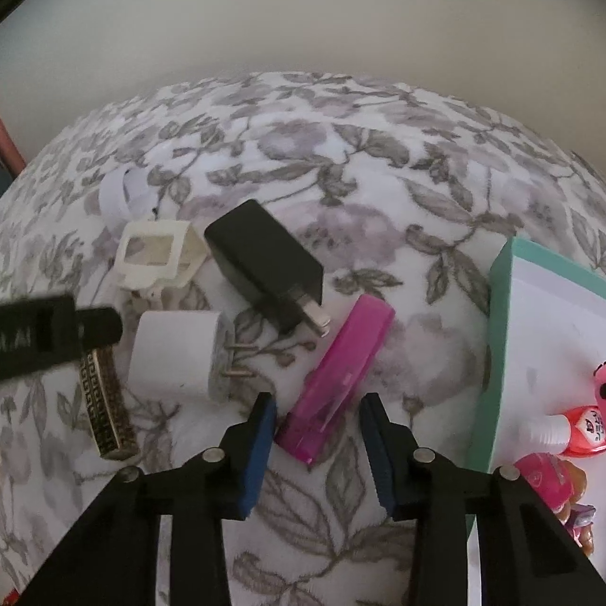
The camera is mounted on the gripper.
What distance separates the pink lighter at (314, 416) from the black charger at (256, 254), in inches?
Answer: 2.8 in
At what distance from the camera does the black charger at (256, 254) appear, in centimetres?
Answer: 11.4 cm
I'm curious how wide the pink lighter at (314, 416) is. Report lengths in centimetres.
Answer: 1.9 cm
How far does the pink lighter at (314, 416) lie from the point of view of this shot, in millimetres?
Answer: 116 mm
